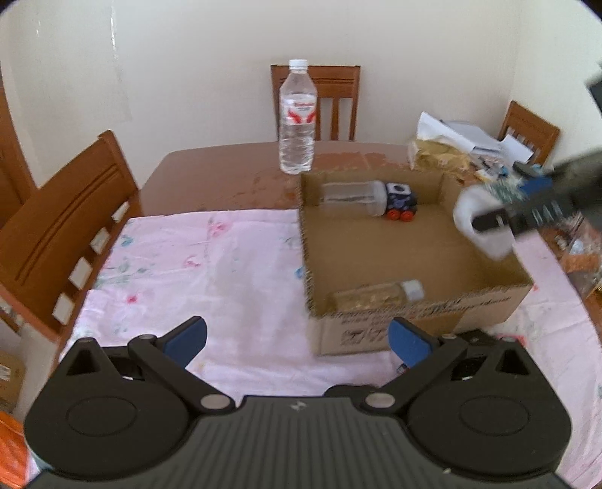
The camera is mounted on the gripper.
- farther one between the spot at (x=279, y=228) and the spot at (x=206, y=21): the spot at (x=206, y=21)
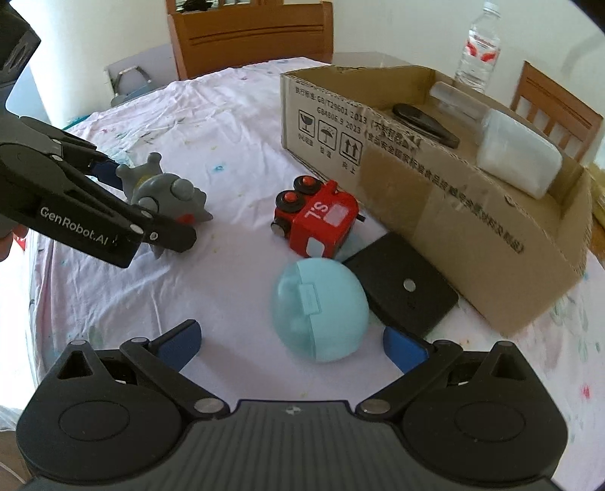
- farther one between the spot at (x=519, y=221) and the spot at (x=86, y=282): the spot at (x=86, y=282)
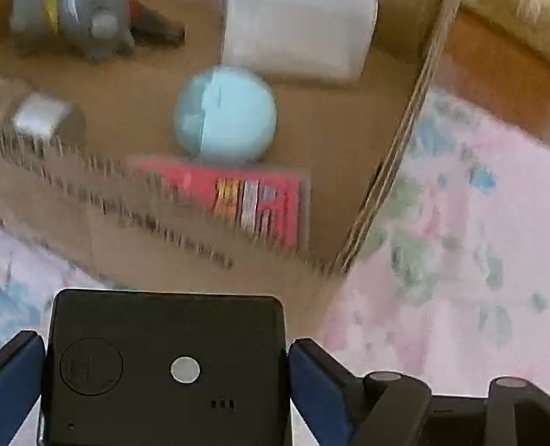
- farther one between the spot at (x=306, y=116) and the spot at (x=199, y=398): the spot at (x=306, y=116)
